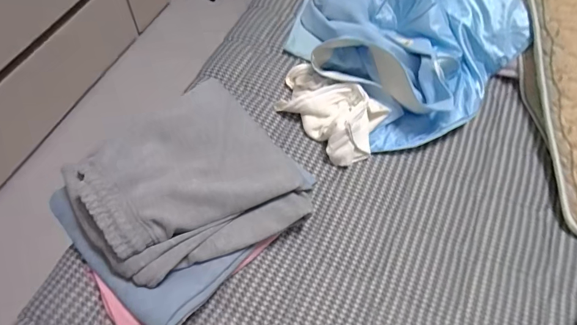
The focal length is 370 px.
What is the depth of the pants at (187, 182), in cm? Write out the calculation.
Endpoints: (94, 246), (270, 138)
True size ≈ 30.7 cm
Size in pixels = √((270 − 94)² + (246 − 138)²) = 206 px
Distance = focal length × true size / size in pixels = 370 × 30.7 / 206 = 55.1 cm
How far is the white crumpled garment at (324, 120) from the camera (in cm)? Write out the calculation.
Endpoints: (274, 107), (371, 151)
True size ≈ 20.0 cm
Size in pixels = √((371 − 274)² + (151 − 107)²) = 107 px
Distance = focal length × true size / size in pixels = 370 × 20.0 / 107 = 69.2 cm
